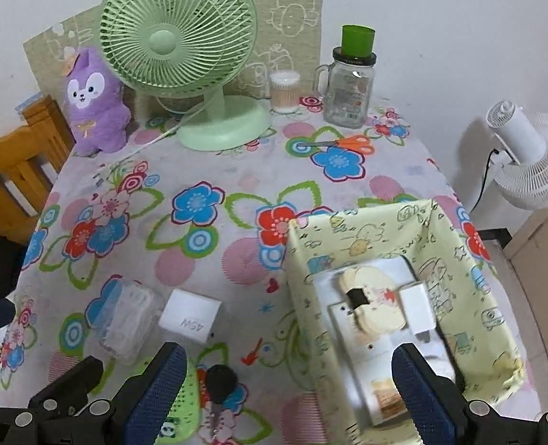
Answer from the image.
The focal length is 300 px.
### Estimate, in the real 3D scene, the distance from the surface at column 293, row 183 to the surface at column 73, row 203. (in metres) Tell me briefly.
Estimated: 0.378 m.

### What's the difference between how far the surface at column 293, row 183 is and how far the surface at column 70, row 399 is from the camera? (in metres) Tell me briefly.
Roughly 0.323 m.

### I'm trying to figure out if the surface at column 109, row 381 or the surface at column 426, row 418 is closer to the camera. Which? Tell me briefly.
The surface at column 426, row 418 is nearer the lens.

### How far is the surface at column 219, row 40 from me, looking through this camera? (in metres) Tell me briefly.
About 0.299 m from the camera.

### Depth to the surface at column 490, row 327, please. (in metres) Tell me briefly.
The camera is 0.186 m from the surface at column 490, row 327.

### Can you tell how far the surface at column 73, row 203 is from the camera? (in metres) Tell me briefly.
Approximately 0.430 m.

